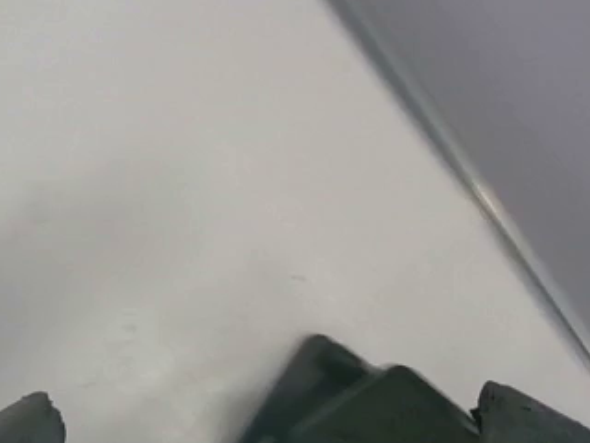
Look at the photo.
**how far away is the point at (546, 126) from the camera in this shot
Answer in centimeters. No need to be exact. Leave out the unit.**
41

**How far does the point at (13, 338) lie from the point of view of this shot in centimeters? No need to be exact. Leave out the unit.**
31

**In this image, is the point at (294, 85) over 65 cm away from the camera? (yes/no)**
no

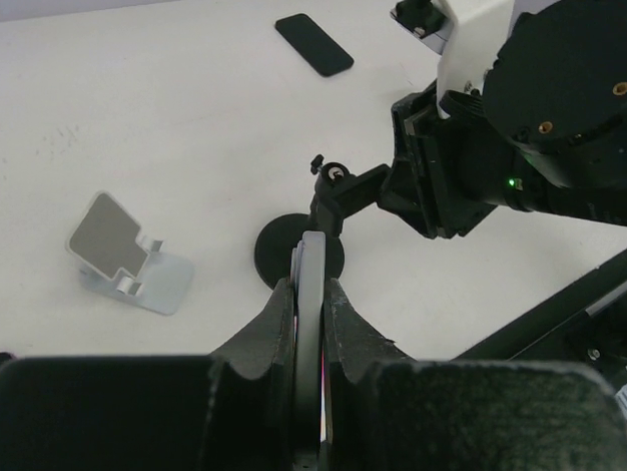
**how far away is the point at (104, 87) from the camera in this shot
Answer in centimeters. No need to be exact. Leave out the unit.**
55

**How far does the point at (373, 259) lie from the point of view of this shot in centimeters? No need to be exact. Leave out the unit.**
51

**In this image, is the point at (153, 262) over 30 cm away from the camera? (yes/no)**
yes

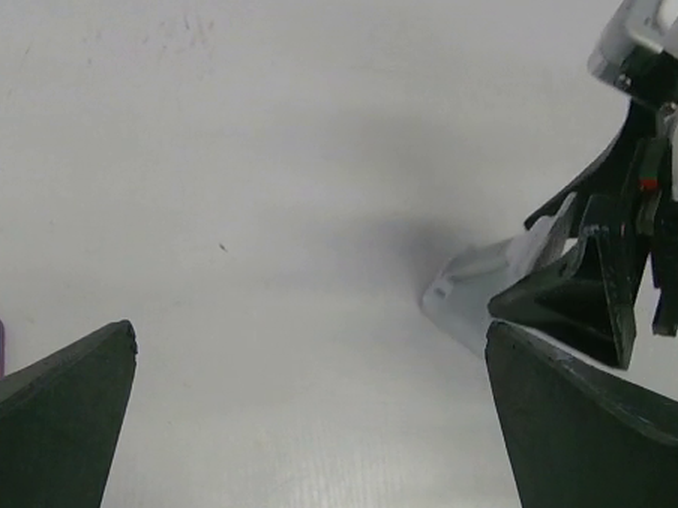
**how far away is the point at (359, 318) from the camera in this shot
Answer in centimeters. No need to be exact. Leave out the unit.**
40

**How far does the point at (258, 218) lie from the point of view of this shot in centimeters? No need to be exact. Leave out the unit.**
42

**In this image, is the point at (146, 319) over 80 cm away from the camera? (yes/no)**
no

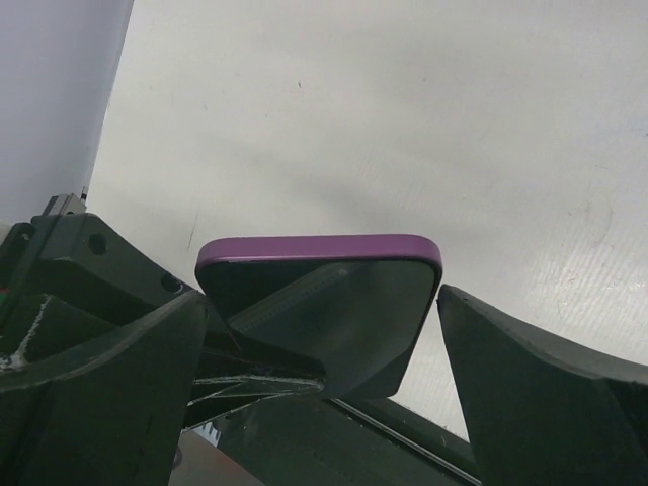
**how far away is the point at (99, 406) from the camera in this shot
Answer in centimeters. No need to be exact. Leave out the unit.**
8

**How far does the point at (200, 259) lie from the point of view of this shot in centimeters? No need to be exact. Leave out the unit.**
11

**In this image, is the point at (155, 336) over 6 cm away from the camera? (yes/no)**
yes

